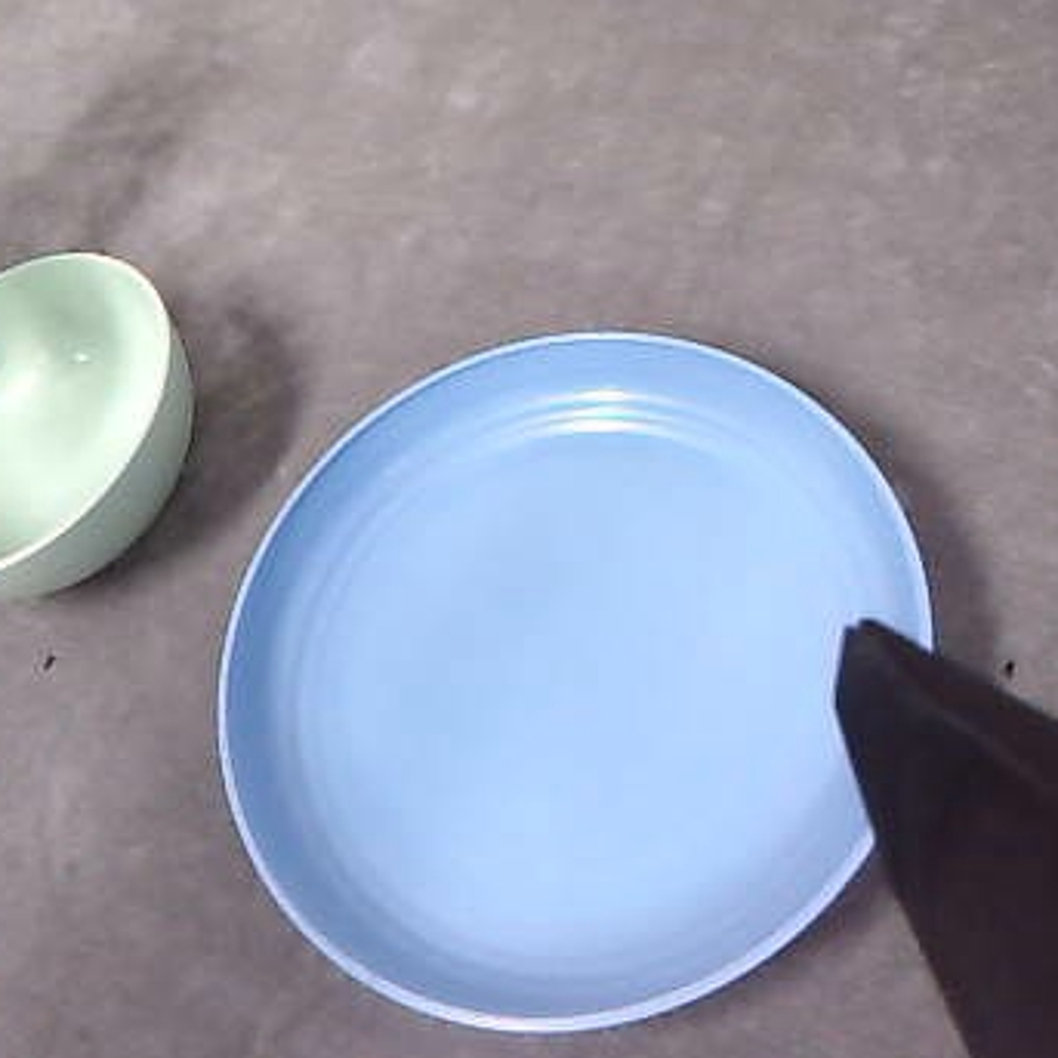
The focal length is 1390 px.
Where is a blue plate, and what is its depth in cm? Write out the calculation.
Location: (532, 754)
Edge pixels: (465, 1023), (666, 340)
Span in pixels = sqrt((666 - 465)^2 + (1023 - 340)^2) = 712 px
Actual span ≈ 19.7 cm
Distance from the camera = focal length * actual span / span in pixels = 1390 * 19.7 / 712 = 38.5 cm
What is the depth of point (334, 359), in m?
0.506
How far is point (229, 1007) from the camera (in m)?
0.387
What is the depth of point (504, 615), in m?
0.411
